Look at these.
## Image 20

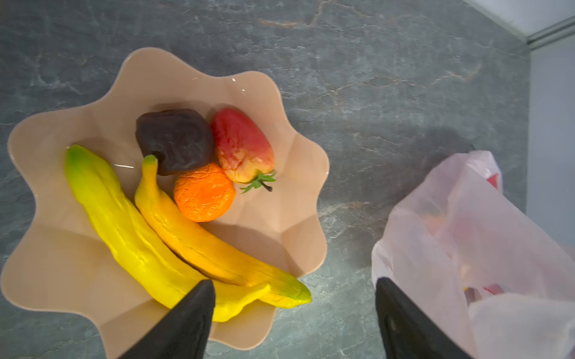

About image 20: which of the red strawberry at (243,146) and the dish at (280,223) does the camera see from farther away The dish lies farther out.
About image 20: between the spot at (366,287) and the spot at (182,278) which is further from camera I'd go with the spot at (366,287).
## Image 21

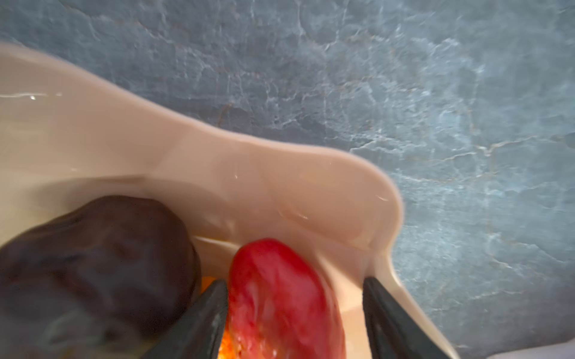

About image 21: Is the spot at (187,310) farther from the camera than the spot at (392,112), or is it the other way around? The spot at (392,112) is more distant.
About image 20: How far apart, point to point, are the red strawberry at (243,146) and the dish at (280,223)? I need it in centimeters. roughly 10.4 cm
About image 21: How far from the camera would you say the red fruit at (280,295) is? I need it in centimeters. Its depth is about 8.8 cm.
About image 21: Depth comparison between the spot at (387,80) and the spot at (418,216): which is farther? I think the spot at (418,216).
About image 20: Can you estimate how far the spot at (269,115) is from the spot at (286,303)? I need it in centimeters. Somewhere around 18.0 cm.
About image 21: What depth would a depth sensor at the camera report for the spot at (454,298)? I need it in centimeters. Approximately 16.9 cm.
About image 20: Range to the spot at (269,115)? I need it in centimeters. Close to 21.6 cm.
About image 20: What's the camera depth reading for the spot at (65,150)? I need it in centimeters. The camera is 15.2 cm from the spot at (65,150).
